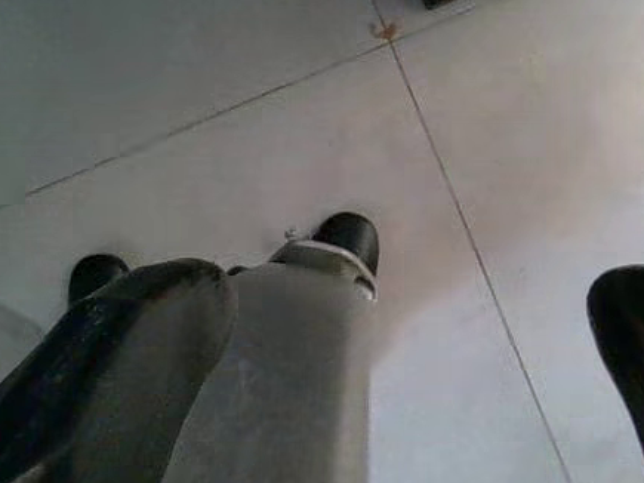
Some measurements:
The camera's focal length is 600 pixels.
Input: What's the distance to the point at column 607, row 105 from the camera position? Report lengths in cm.
Output: 60 centimeters.
Input: Tell me which of the point at column 584, row 246 and the point at column 94, row 365 is more distant from the lens.
Output: The point at column 584, row 246.
Input: Looking at this photo, what's the depth of the tiled floor seen at column 505, row 95? Report lengths in cm.
Output: 61 centimeters.
Input: Is the point at column 390, row 273 or the point at column 178, row 403 the nearer one?
Output: The point at column 178, row 403.
Input: I'm wondering how far the tiled floor seen at column 505, row 95 is from the point at column 473, row 286. Report lengths in cm.
Output: 20 centimeters.
